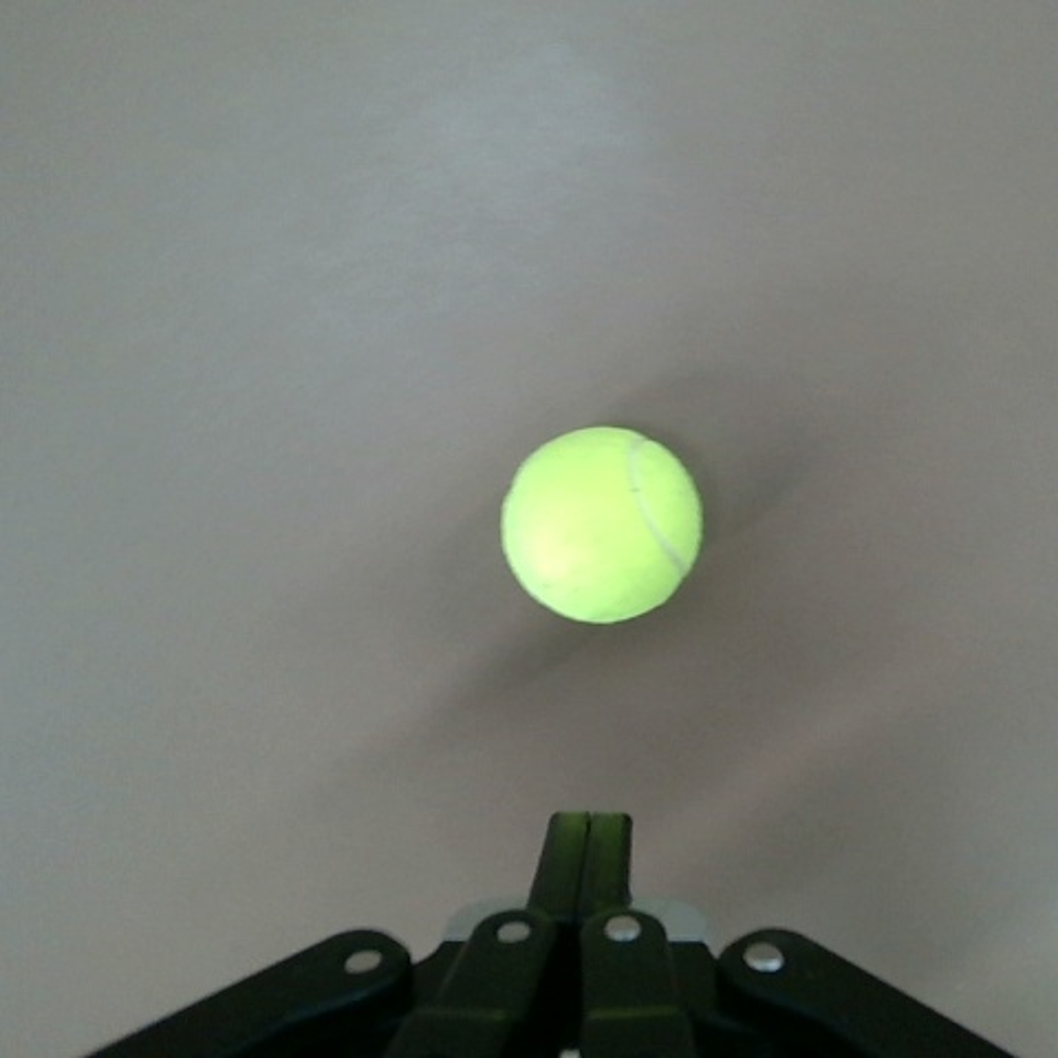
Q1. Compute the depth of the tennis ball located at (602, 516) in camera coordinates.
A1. 10.5 inches

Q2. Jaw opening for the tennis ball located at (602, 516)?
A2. 2.5 inches

